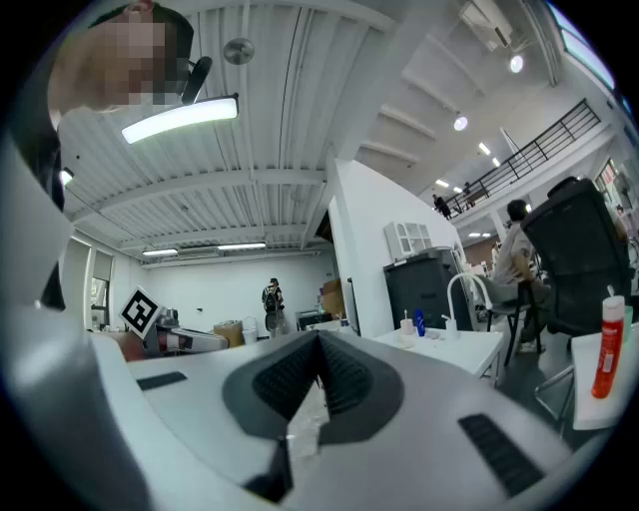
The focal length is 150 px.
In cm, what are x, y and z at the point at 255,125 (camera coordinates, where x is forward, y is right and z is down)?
(120.6, -69.5, -136.7)

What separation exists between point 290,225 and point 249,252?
1924mm

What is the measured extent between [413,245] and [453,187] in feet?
16.034

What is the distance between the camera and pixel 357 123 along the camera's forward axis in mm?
1142

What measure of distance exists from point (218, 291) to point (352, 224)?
4427 mm

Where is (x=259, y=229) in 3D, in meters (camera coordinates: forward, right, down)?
(3.319, -1.450, -0.619)

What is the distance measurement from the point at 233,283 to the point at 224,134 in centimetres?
392.2

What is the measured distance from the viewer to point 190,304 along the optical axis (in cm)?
360.7

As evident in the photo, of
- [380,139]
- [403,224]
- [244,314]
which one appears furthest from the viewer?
[380,139]

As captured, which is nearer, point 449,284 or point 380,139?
point 449,284

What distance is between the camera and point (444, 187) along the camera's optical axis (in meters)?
4.854

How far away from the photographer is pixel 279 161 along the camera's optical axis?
69.42 inches

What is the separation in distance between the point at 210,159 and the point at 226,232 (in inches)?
78.91

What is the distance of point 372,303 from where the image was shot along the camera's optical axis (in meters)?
1.209

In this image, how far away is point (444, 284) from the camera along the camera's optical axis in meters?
0.875

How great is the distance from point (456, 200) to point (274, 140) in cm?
662.7

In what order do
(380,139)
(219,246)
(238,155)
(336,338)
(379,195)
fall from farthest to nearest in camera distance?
(380,139) → (219,246) → (379,195) → (238,155) → (336,338)

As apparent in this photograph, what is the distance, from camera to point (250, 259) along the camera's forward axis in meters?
4.320

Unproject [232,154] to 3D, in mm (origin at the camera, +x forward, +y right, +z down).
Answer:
(1476, -1093, -1244)

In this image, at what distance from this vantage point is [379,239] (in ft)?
8.009

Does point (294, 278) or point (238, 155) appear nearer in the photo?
point (238, 155)

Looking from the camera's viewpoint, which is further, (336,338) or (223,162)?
(223,162)

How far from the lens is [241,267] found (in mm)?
4224
